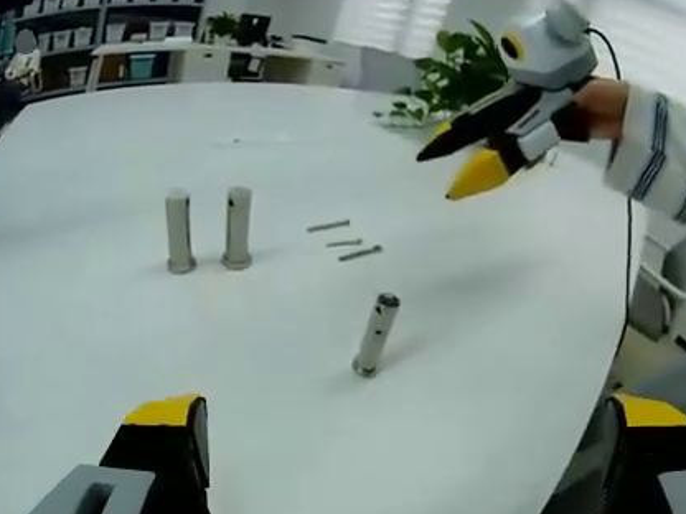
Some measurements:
Between pixel 353,415 and pixel 203,104, the nearer to the camera turns out to be pixel 353,415.
In this photo, of the metal pin @ 376,335 and pixel 558,177, the one closer to the camera is the metal pin @ 376,335.
Between pixel 296,65 and pixel 457,308, the one that lies farther from the camera is pixel 296,65.
